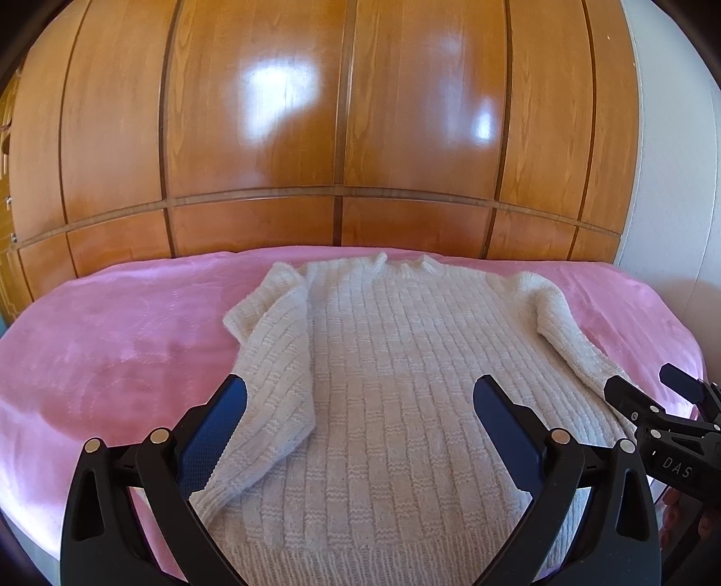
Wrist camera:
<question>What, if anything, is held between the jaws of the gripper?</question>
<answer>The gripper is not holding anything between its jaws.</answer>
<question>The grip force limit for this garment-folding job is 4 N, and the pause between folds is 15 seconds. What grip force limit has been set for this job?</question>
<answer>4 N</answer>
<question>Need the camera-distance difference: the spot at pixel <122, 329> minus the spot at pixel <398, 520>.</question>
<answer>159 mm.</answer>
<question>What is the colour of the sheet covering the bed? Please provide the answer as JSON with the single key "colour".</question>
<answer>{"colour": "pink"}</answer>
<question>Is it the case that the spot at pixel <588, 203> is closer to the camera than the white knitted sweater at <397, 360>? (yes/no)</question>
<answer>No.</answer>
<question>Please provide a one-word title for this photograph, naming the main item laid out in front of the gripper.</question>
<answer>Sweater</answer>
